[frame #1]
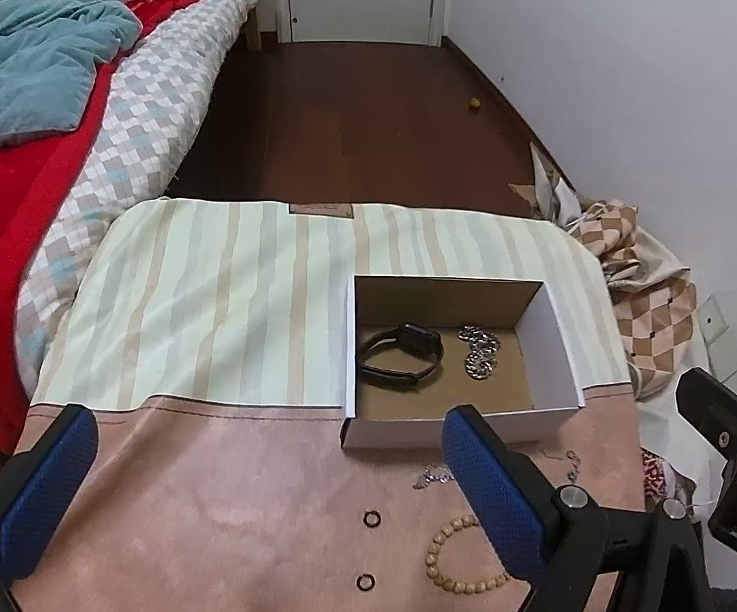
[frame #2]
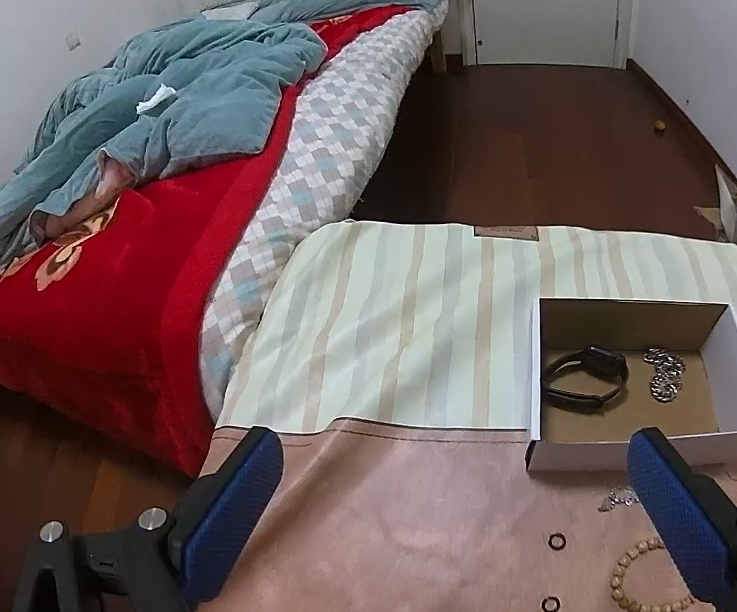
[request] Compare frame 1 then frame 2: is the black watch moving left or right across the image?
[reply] Right
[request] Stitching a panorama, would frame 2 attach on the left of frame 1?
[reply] Yes
